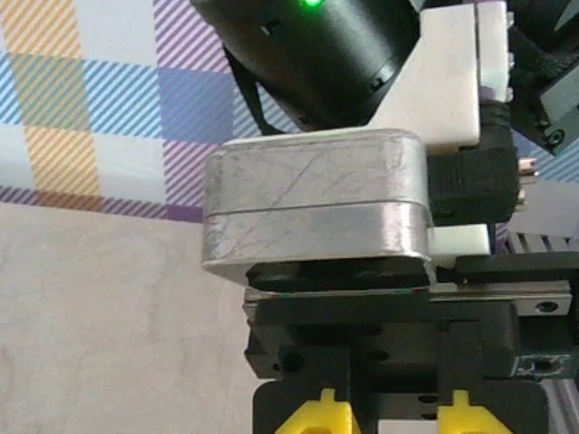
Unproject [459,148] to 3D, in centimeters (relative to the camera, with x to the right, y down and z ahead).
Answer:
(3.2, -1.3, 10.7)

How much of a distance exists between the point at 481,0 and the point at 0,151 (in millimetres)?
762

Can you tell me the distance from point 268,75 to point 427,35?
0.079 metres

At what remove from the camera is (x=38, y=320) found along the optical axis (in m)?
0.533

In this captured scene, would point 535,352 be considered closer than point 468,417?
No

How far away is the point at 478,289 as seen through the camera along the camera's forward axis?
15.2cm

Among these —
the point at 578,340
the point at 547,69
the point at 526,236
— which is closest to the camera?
the point at 578,340

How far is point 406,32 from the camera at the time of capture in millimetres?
186

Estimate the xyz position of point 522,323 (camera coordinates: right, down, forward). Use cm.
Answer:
(6.8, 3.1, 16.2)

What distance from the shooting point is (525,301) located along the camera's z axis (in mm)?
149

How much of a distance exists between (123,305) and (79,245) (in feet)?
0.407

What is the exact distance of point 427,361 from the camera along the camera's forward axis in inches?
6.33

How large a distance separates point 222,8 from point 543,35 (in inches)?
4.09

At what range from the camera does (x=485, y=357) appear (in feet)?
0.453

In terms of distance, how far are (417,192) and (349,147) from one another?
0.014m

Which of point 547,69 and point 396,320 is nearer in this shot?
point 396,320

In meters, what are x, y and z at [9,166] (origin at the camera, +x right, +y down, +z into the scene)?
(-0.363, -0.065, 0.769)

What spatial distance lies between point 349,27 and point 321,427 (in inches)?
4.52

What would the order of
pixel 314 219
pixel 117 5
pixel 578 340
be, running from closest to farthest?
pixel 314 219, pixel 578 340, pixel 117 5

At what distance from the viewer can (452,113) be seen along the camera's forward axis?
0.107m

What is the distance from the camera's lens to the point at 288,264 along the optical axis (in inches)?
4.08

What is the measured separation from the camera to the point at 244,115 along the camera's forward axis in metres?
0.698

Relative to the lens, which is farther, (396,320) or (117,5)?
(117,5)
